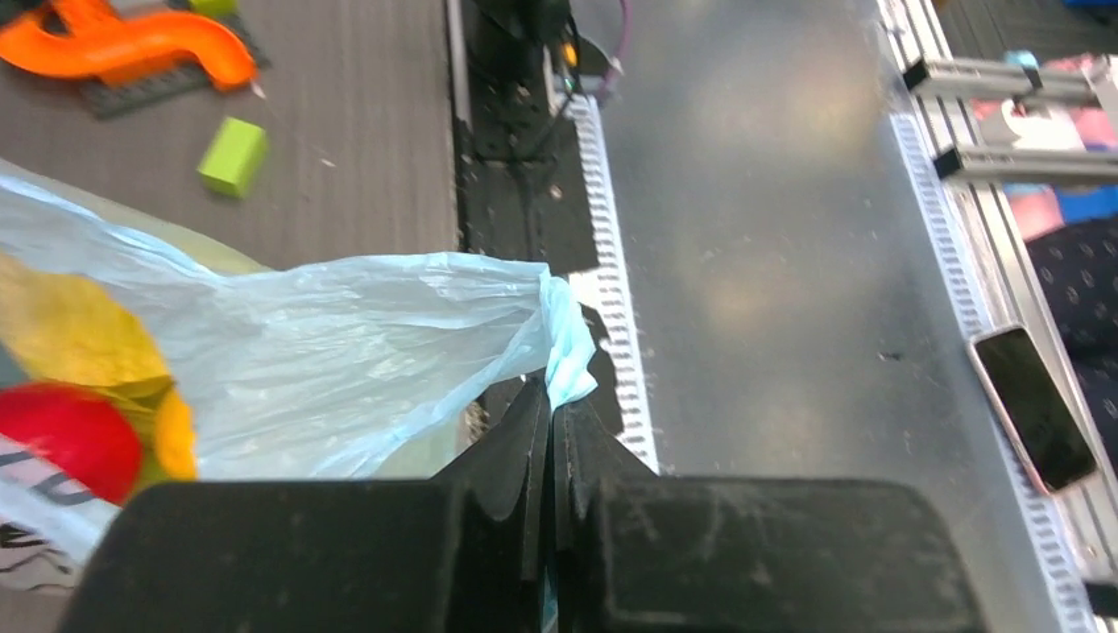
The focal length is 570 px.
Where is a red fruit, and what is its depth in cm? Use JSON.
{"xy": [59, 418], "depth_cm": 26.0}
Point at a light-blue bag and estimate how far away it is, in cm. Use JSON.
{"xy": [331, 356], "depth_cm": 17.4}
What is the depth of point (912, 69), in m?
0.637
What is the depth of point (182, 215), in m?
0.407
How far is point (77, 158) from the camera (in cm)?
40.1
